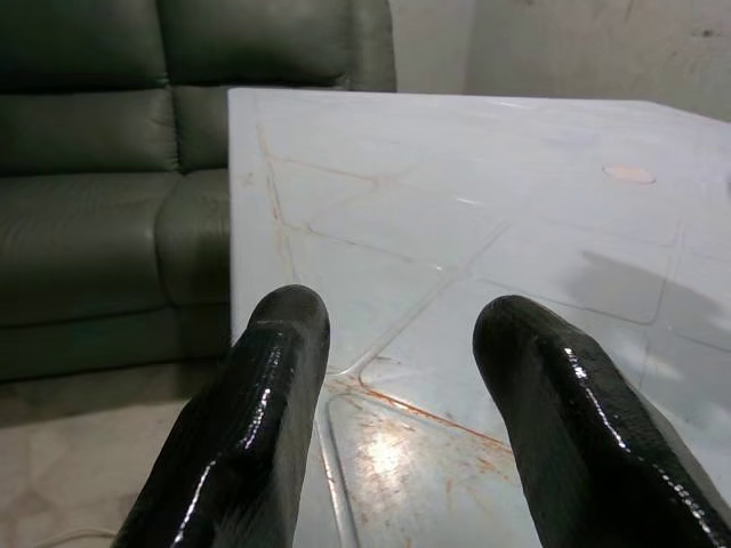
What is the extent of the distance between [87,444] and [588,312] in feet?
3.322

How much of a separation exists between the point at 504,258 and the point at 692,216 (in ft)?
0.686

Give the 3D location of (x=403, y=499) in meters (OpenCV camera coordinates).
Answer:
(0.010, 0.074, 0.149)

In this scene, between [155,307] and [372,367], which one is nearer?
[372,367]

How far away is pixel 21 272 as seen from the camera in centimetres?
81.6

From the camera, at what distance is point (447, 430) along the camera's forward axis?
0.176 metres

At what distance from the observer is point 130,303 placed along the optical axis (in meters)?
0.902

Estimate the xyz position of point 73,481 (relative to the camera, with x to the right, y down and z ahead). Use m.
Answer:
(-0.565, 0.398, 0.859)

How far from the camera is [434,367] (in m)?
0.206

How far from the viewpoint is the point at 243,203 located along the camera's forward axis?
341 millimetres

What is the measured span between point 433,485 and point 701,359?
0.160 meters

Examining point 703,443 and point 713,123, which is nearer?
point 703,443

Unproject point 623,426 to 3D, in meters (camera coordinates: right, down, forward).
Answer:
(0.033, 0.021, 0.061)

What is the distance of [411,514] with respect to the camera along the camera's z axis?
5.71 inches

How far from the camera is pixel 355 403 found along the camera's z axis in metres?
0.182

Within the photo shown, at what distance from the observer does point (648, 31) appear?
98.6 cm

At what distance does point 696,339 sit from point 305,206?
25.8cm

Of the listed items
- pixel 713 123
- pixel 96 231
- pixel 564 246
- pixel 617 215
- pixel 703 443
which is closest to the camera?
pixel 703 443

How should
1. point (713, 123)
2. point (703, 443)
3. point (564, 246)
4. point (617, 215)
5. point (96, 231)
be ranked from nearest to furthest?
point (703, 443)
point (564, 246)
point (617, 215)
point (713, 123)
point (96, 231)

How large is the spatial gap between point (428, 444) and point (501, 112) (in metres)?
0.642

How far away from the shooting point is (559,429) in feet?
0.221

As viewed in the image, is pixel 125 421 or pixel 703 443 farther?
pixel 125 421
